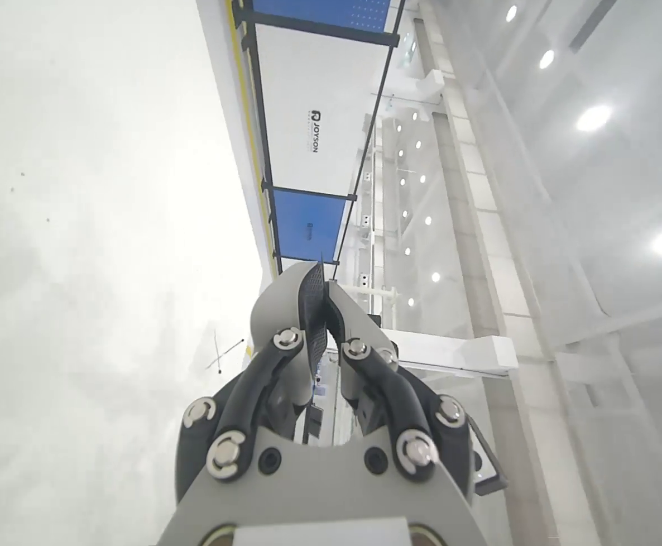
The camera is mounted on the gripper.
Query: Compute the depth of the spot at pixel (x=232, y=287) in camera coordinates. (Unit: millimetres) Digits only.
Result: 569
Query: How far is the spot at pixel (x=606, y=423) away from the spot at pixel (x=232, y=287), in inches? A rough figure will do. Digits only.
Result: 140
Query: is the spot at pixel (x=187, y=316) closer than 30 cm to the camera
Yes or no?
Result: no
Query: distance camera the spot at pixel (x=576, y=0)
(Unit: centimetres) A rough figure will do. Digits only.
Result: 301
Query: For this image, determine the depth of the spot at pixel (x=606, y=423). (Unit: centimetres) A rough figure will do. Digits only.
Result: 239
